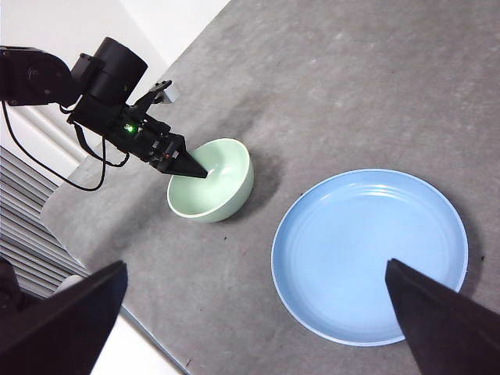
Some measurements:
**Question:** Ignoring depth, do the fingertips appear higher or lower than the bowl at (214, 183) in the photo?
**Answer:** Lower

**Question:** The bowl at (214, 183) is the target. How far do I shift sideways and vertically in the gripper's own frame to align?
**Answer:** Left 65 mm and down 122 mm

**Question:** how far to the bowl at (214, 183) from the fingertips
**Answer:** Approximately 429 mm

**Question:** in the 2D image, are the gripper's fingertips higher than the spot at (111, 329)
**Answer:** Yes

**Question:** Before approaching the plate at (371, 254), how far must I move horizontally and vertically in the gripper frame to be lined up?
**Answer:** Right 123 mm and down 133 mm

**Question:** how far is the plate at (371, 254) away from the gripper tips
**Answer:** Approximately 287 mm

